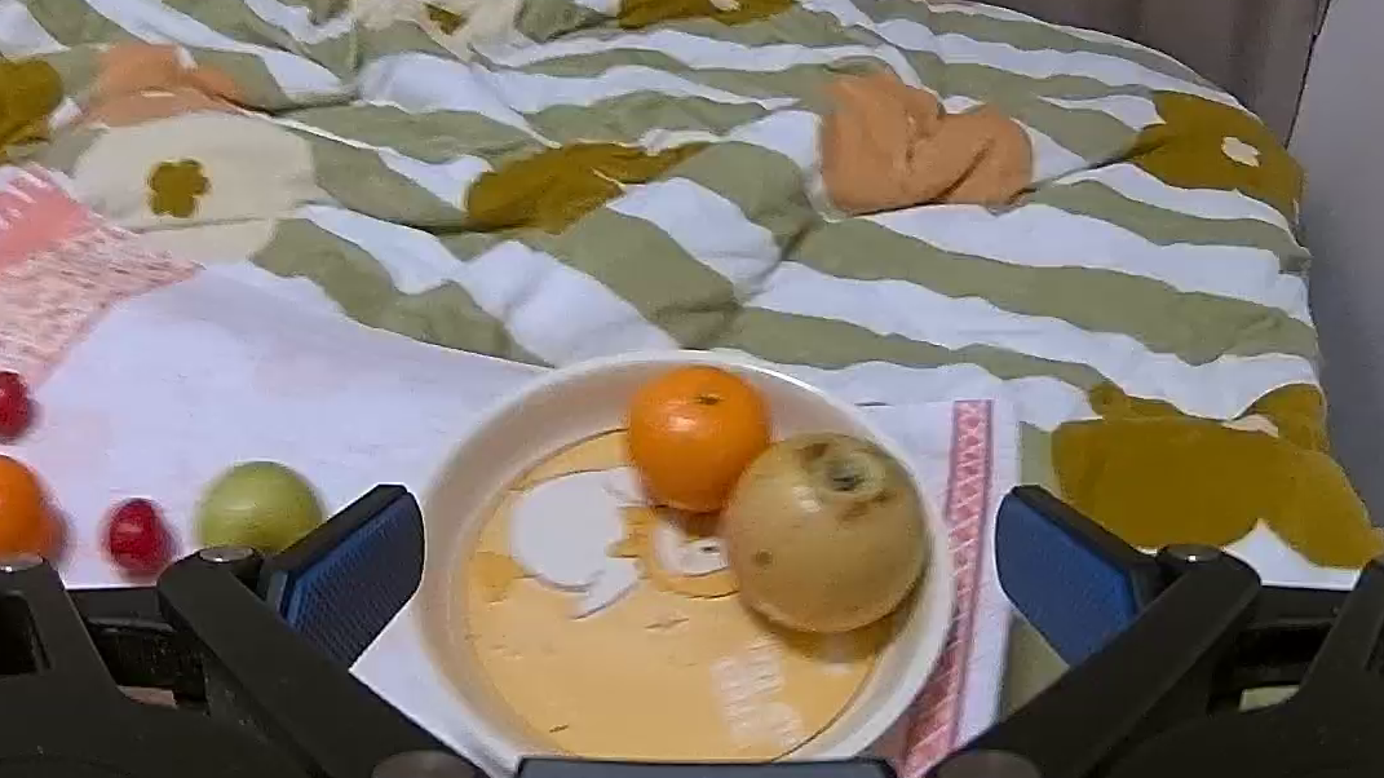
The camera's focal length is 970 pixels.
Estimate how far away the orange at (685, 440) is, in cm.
37.9
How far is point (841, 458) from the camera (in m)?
0.325
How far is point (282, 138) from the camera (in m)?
0.881
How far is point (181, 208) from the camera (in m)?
0.832
